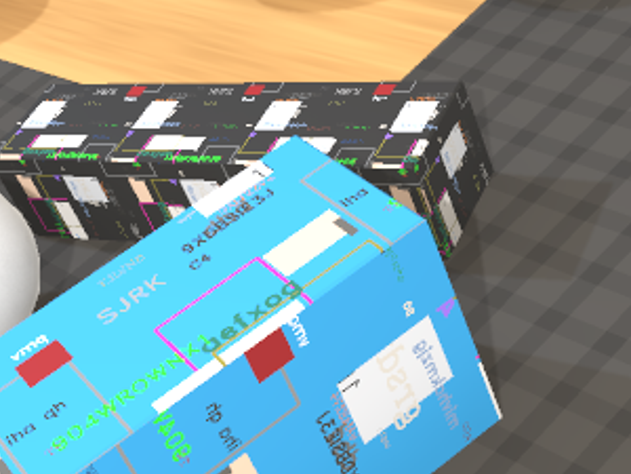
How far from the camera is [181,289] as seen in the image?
1.288 ft

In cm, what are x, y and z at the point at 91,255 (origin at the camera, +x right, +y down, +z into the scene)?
(-8.0, 0.7, 55.2)

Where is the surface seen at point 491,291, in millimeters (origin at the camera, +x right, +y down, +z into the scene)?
(53, 17, 467)

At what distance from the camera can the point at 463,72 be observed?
561 mm

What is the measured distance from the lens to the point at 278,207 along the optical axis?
405 mm

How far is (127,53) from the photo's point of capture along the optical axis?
65.8 cm

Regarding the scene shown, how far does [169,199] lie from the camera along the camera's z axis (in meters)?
0.52

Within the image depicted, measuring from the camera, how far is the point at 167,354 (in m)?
0.38

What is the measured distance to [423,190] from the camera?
46.7 centimetres

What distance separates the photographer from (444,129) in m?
0.48

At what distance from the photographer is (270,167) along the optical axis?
1.380ft

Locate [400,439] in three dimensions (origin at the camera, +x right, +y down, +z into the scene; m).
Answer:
(0.023, 0.053, 0.407)
